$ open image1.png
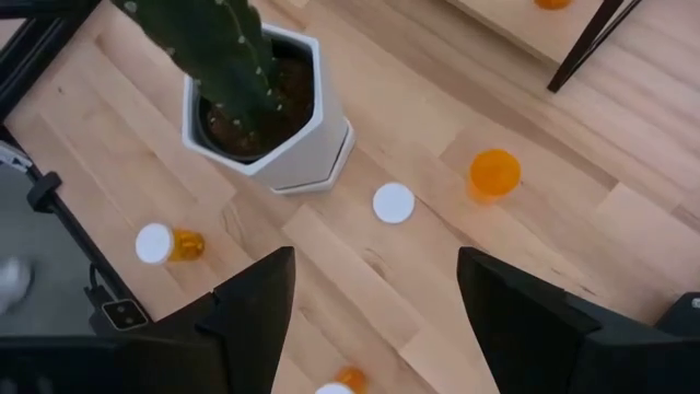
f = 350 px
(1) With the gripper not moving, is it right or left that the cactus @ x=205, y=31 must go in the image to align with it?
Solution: Right.
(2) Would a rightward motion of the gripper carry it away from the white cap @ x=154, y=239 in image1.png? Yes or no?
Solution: Yes.
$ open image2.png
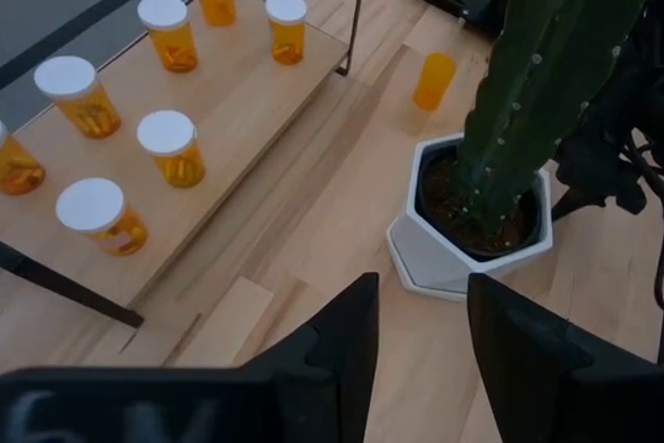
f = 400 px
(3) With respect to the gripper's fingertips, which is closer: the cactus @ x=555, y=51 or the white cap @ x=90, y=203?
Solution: The cactus.
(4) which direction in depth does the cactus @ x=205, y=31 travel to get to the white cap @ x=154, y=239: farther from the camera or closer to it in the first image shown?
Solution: Farther.
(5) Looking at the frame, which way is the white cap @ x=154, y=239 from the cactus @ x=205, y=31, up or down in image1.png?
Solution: Down.
